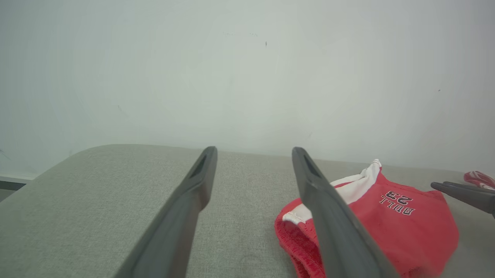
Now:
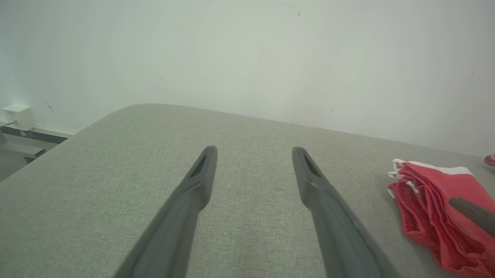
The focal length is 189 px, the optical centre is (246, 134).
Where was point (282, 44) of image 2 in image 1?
[253, 72]
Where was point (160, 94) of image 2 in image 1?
[126, 131]
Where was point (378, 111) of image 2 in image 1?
[356, 131]
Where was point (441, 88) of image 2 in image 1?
[413, 104]
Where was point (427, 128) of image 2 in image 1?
[405, 143]
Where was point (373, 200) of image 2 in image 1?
hidden
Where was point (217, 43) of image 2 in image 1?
[184, 74]
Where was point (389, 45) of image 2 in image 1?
[358, 67]
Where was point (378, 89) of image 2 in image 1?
[353, 110]
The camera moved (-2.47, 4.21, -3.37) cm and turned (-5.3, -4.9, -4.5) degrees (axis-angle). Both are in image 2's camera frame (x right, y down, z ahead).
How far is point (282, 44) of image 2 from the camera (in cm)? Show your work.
In image 1: (253, 72)
Lens distortion: small
Corrected for the turn = (253, 72) rotated by (5.3, 4.9, 4.5) degrees = (276, 53)
Parallax in y = 53 − 44 = 9 px, too small to triangulate
Estimated depth ≈ 52.5 cm
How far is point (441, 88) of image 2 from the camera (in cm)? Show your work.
In image 1: (413, 104)
Lens distortion: too large to triangulate
Estimated depth ≈ 54.5 cm
